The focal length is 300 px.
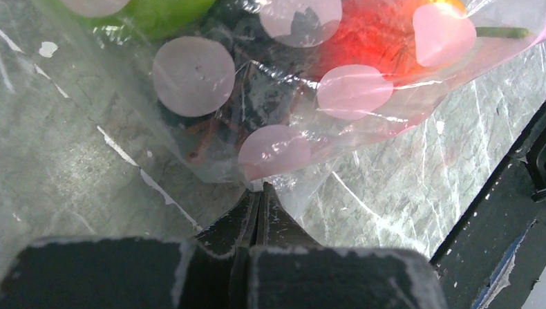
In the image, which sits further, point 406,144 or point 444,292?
point 444,292

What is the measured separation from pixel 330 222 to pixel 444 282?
124mm

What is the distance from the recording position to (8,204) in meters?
0.13

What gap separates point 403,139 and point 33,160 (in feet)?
0.70

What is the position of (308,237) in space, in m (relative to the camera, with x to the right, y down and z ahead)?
(0.010, 0.022, 0.081)

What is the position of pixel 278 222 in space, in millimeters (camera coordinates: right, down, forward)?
(2, 21, 92)

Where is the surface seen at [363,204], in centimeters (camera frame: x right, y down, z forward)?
(6.0, 3.4, 19.9)

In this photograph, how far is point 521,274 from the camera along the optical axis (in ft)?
0.88

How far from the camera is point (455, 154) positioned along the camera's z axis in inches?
9.11

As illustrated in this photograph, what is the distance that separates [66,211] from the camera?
134mm

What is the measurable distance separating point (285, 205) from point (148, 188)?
0.07m

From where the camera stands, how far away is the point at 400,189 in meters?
0.21

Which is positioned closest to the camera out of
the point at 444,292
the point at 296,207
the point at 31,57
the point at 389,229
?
the point at 31,57

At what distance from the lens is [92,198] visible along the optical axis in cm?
13.8

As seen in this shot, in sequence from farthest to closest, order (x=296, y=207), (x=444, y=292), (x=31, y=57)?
(x=444, y=292) > (x=296, y=207) > (x=31, y=57)

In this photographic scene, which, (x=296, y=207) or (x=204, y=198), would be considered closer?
(x=204, y=198)

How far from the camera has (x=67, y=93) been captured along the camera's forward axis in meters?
0.13

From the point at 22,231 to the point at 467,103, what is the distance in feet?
0.96

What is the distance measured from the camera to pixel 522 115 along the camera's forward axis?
0.26 meters

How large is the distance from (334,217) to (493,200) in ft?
0.53

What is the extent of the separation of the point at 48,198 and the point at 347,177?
0.523ft

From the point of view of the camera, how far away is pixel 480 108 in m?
0.24

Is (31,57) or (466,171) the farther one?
(466,171)
